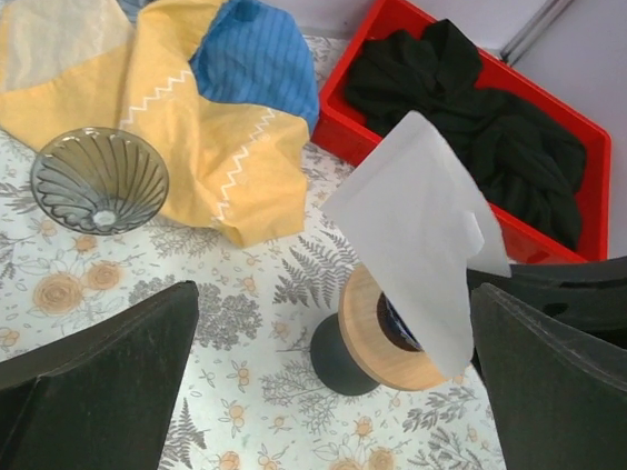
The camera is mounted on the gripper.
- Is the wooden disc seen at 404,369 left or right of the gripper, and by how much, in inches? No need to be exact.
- 2 in right
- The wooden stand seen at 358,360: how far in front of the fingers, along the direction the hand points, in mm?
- Approximately 82 mm
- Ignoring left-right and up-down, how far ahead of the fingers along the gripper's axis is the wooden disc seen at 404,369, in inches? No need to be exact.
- Approximately 3 in
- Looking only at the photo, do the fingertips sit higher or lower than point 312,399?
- Higher
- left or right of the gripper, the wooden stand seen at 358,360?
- Right
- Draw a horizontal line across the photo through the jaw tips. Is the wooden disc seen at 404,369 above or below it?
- Below
